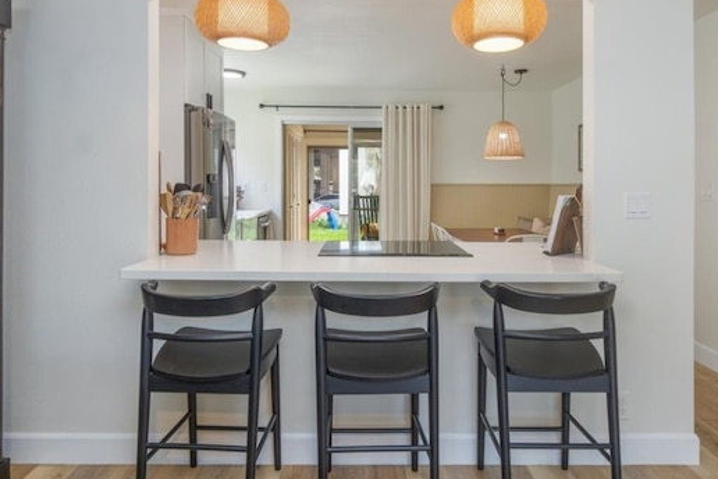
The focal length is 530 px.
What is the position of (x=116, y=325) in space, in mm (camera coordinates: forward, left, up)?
(2314, 1050, -370)

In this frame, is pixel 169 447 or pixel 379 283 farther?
pixel 379 283

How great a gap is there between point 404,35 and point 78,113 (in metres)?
2.50

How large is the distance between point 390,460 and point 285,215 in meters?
4.35

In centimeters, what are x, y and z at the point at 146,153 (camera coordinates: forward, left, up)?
(228, 91, 37)

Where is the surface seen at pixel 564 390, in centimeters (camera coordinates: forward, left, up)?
(178, -70, -51)

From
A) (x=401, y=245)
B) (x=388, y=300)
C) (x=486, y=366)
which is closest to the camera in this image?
(x=388, y=300)

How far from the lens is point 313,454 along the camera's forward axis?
2320 millimetres

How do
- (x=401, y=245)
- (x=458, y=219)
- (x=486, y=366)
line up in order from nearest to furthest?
(x=486, y=366) → (x=401, y=245) → (x=458, y=219)

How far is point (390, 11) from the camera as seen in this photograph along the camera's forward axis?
344 cm

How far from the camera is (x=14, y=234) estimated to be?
231 cm

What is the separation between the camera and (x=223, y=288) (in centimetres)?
227

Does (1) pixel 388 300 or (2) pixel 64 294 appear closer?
(1) pixel 388 300

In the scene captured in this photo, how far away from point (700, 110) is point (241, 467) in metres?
3.60

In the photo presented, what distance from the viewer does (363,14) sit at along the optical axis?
3496 millimetres

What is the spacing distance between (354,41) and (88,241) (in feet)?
8.75

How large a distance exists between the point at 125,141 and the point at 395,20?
212cm

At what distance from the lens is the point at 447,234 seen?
4.27 metres

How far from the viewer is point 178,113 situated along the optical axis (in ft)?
10.7

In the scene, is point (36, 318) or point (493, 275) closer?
point (493, 275)

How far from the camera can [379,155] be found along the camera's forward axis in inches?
242

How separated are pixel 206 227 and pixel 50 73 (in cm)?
140

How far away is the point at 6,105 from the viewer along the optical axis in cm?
228
